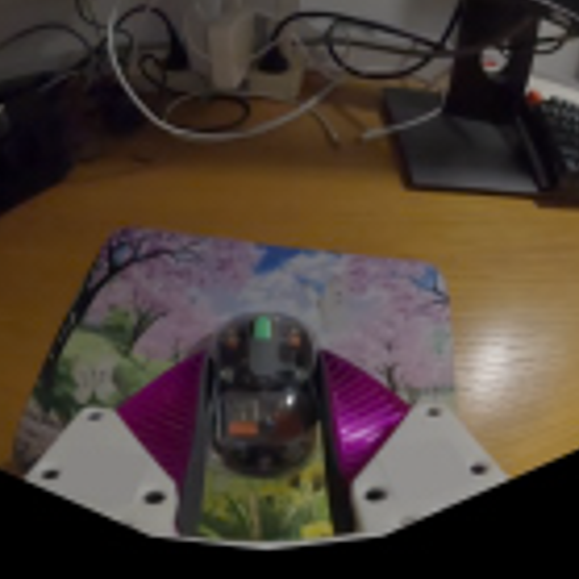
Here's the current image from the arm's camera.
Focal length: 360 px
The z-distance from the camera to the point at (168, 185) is 0.311 m.
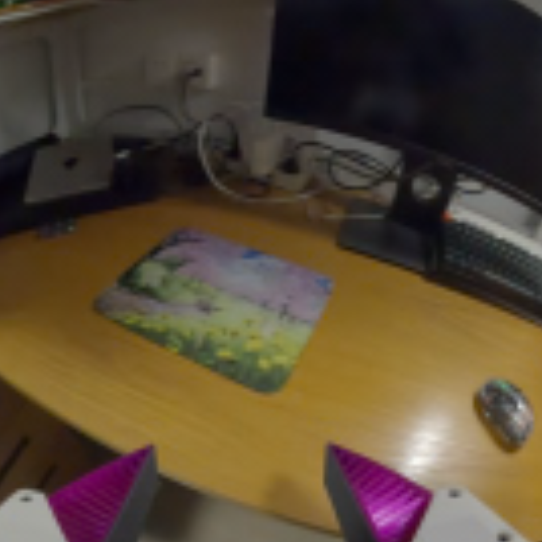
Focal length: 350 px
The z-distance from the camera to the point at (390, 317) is 0.467 m.
